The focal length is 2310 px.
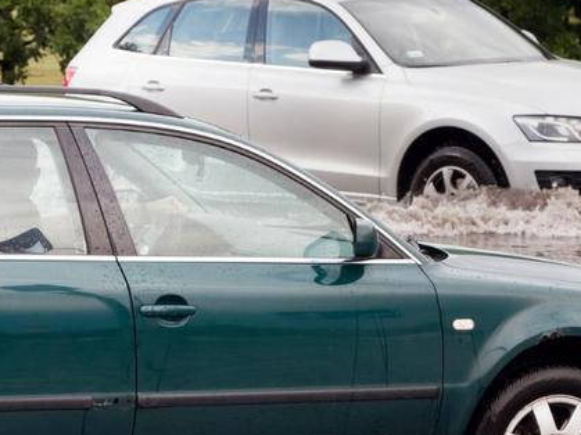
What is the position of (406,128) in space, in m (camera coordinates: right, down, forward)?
(0.80, -0.62, 15.96)

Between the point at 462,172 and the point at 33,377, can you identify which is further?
the point at 462,172

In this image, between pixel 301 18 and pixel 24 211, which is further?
pixel 301 18

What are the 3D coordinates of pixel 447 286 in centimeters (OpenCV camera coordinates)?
(53, 23, 786)

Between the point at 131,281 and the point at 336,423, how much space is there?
0.88 metres

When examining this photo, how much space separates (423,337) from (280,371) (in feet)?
1.72

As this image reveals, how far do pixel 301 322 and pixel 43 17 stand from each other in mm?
23411

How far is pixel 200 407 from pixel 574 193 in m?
8.32

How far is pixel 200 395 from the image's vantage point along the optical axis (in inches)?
295

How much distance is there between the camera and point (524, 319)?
7.94 metres

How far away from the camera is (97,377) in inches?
289

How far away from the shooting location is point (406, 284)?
7.80m

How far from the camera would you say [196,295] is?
7490mm

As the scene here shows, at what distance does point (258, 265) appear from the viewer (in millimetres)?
7644

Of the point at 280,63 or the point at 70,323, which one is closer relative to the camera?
the point at 70,323

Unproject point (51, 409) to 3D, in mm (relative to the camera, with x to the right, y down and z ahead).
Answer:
(-755, 609, 7287)

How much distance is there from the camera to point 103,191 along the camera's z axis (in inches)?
297

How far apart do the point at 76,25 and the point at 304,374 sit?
23.5m

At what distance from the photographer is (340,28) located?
54.5 feet

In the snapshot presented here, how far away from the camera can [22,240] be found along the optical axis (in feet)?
24.2

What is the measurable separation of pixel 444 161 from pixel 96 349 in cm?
875
